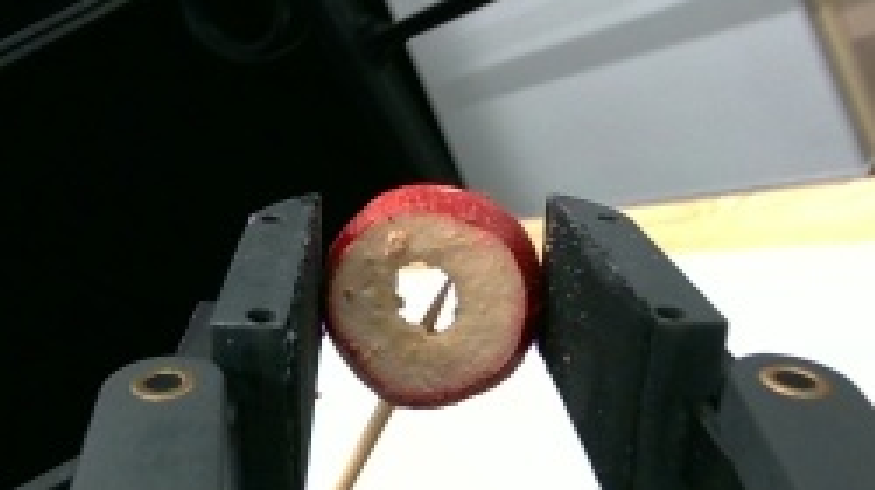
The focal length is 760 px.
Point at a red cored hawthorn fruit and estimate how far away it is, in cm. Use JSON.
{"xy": [439, 225], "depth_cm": 10.6}
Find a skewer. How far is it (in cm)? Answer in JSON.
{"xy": [369, 446], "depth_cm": 42.5}
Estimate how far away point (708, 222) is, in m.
0.469
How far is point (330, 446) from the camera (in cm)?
44.5
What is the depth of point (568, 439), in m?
0.341
